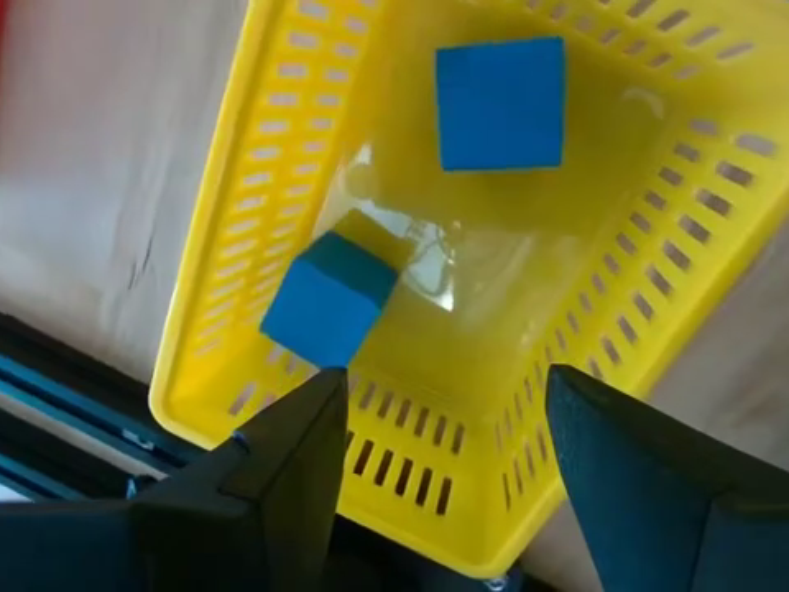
100 millimetres forward along the gripper axis — would that still leave it short of the small blue wooden cube at pixel (x=502, y=79)? Return a boolean.
False
Give the lateral move that would center the gripper on the small blue wooden cube at pixel (x=502, y=79). Answer in millimetres. Number only. Use signs: + is right.
+13
If the gripper moves 40 millimetres in the direction it points, is it still short of the yellow tray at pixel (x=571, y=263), or not? Return a boolean.
True
For the fingers to point straight at the yellow tray, how much horizontal and vertical travel is needed (millimetres)? Number only. Positive means right and up.
(+44, +8)
